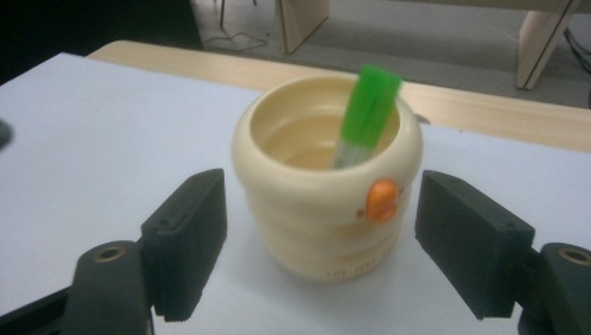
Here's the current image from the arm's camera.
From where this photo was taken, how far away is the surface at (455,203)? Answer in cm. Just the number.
8.2
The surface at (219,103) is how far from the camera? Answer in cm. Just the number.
34.6
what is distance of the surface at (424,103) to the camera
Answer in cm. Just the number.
33.9
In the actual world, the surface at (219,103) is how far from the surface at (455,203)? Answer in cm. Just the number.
30.5
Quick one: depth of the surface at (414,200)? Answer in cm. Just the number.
23.7
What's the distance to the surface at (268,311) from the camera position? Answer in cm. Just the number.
19.2
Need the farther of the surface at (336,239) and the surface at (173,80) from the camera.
surface at (173,80)
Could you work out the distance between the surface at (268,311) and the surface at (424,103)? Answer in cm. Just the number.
27.4
